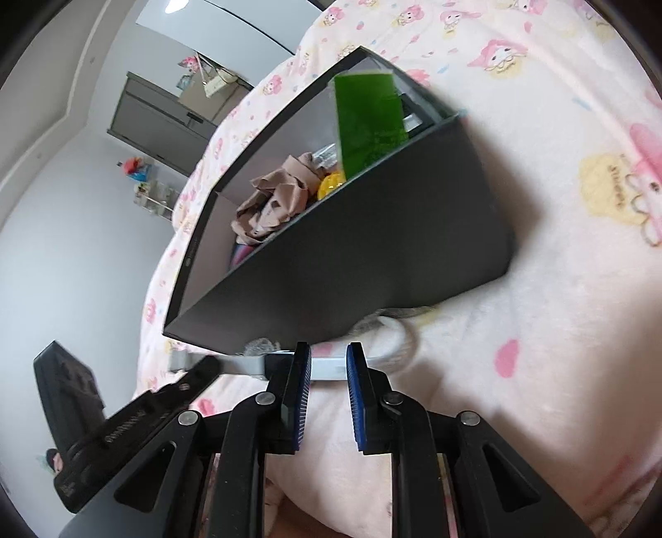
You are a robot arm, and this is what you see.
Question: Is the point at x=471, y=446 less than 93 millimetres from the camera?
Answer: Yes

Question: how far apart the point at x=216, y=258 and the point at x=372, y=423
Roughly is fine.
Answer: Roughly 30 centimetres in a straight line.

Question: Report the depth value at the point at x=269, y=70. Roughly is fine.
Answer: 129 centimetres or so.

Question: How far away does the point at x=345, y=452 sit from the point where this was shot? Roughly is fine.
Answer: It's roughly 14 centimetres from the lens.

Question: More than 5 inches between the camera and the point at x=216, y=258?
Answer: Yes

